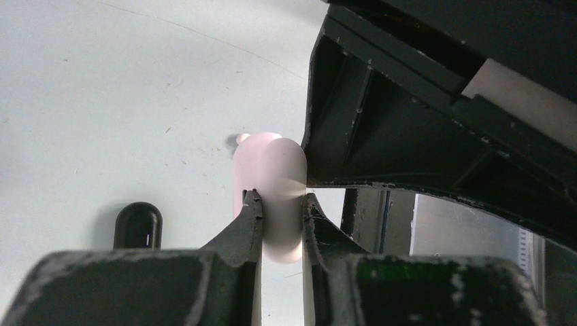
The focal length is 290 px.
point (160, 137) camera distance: 303 mm.
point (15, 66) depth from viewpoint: 253 mm.
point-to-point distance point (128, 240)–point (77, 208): 55 mm.
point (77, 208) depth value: 264 mm.
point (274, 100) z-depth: 373 mm.
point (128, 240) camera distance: 262 mm.
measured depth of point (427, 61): 71 mm.
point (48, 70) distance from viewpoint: 264 mm.
